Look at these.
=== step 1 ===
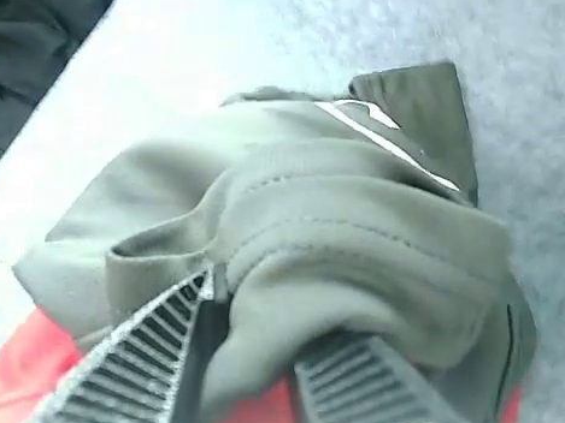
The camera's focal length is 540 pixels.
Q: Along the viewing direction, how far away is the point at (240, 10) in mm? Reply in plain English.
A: The camera is 401 mm from the point at (240, 10).
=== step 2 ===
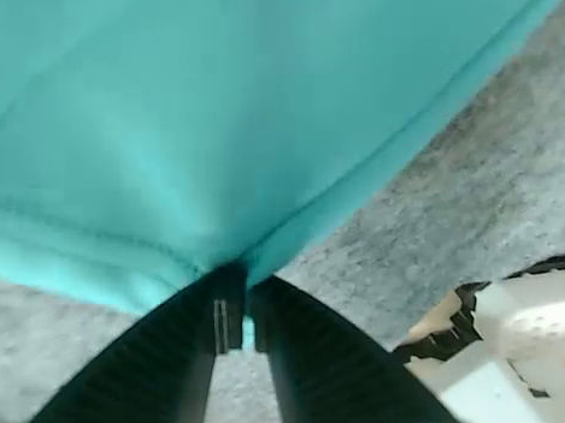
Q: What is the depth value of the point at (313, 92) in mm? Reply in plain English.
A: I'd say 106 mm.
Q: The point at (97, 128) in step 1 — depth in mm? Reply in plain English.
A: Roughly 401 mm from the viewpoint.
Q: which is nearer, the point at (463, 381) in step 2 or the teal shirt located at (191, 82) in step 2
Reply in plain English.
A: The nearer one is the teal shirt located at (191, 82) in step 2.
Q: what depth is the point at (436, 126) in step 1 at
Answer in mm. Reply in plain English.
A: The camera is 333 mm from the point at (436, 126) in step 1.
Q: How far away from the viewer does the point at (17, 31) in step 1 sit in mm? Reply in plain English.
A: It's about 763 mm away.
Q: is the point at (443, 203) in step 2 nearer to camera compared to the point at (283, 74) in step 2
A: nope
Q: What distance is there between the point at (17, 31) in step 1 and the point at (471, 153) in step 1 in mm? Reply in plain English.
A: That's roughly 691 mm.
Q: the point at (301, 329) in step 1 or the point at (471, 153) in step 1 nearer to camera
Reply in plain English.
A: That's the point at (301, 329) in step 1.
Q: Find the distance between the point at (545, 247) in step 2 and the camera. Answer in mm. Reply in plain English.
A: I'd say 202 mm.
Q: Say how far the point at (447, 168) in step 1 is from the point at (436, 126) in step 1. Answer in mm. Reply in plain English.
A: I'd say 28 mm.
